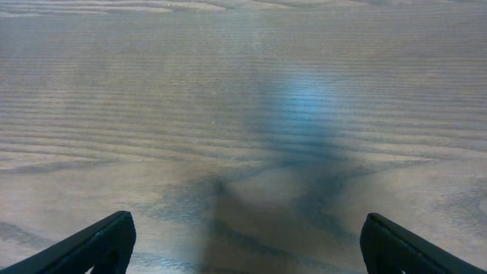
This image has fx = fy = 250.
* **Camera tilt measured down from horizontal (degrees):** 64 deg
